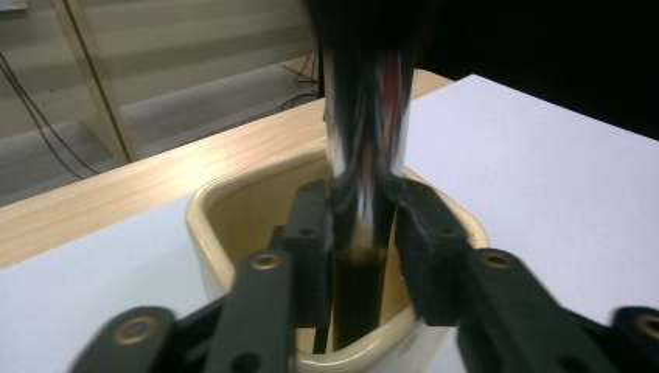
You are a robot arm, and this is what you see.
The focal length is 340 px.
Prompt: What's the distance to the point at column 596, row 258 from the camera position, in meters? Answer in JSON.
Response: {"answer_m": 0.248}

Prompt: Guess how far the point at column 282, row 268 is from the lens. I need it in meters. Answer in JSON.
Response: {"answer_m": 0.067}

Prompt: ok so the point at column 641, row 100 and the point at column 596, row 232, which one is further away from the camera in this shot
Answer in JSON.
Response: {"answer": "point at column 641, row 100"}

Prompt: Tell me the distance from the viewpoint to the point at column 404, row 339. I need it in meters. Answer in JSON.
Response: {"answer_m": 0.071}

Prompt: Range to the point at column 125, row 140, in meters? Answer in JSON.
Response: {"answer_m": 1.295}

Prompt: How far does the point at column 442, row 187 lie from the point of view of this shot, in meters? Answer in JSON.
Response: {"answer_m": 0.301}

